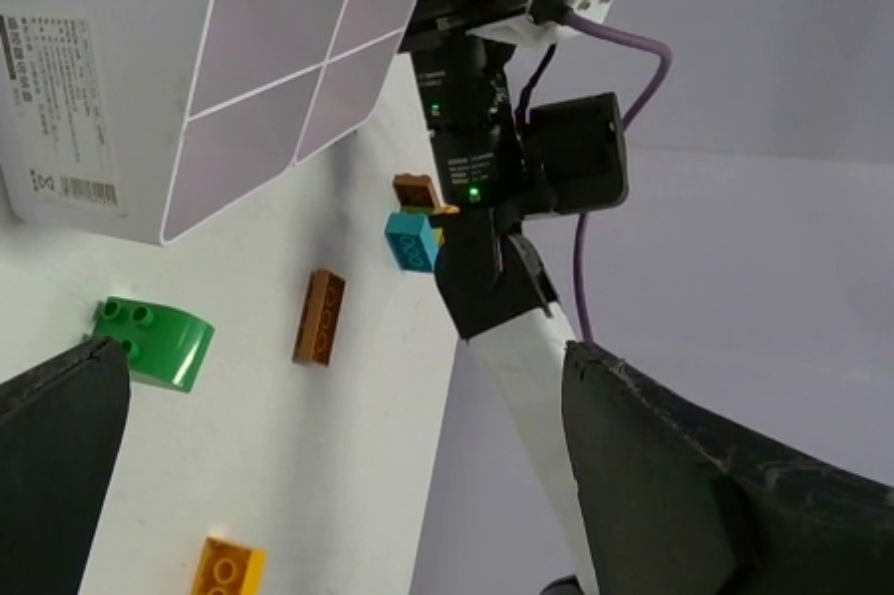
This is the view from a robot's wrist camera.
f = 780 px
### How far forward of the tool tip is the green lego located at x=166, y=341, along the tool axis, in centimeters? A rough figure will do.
11

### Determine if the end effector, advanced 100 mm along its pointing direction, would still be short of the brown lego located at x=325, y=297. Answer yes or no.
yes

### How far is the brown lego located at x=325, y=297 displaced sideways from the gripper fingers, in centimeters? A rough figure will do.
3 left

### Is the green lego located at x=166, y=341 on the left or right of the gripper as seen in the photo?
left

